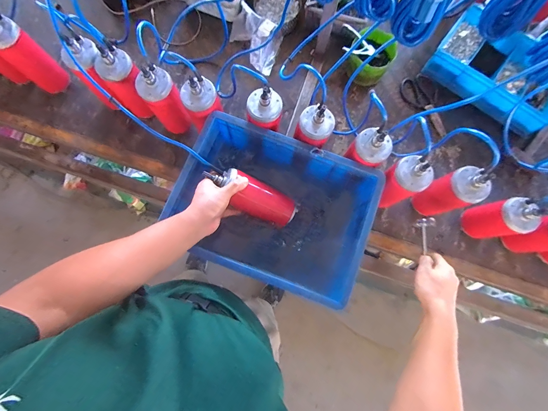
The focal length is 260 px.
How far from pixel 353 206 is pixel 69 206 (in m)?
1.669

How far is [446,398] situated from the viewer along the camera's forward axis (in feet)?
1.193

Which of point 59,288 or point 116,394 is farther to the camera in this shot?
point 59,288

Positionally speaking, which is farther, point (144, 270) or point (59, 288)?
point (144, 270)

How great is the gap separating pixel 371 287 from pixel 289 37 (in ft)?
4.060

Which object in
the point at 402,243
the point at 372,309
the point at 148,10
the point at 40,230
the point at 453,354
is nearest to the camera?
the point at 453,354

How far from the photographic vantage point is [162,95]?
54.6 cm

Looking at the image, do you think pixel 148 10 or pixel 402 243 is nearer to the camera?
pixel 402 243

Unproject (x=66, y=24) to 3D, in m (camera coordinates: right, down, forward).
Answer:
(-0.410, -0.358, 0.522)

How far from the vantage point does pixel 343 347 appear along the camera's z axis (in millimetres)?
1282

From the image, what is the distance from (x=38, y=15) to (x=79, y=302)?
886mm

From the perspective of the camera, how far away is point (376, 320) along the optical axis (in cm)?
134.7

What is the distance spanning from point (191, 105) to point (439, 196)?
572 mm

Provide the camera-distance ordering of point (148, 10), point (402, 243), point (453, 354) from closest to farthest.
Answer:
point (453, 354), point (402, 243), point (148, 10)

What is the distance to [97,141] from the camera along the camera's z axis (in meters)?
0.715

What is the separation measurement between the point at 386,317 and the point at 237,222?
1.101 m

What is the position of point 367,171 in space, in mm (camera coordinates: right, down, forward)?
(197, -72, 556)

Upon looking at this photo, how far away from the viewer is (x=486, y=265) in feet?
2.169

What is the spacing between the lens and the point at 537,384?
1.326 meters

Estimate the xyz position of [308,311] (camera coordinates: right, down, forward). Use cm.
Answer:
(17.7, 53.9, 134.7)

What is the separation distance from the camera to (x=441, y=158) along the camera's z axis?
72.3cm

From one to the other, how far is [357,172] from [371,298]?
3.511 ft

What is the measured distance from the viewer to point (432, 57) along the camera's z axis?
2.396 ft
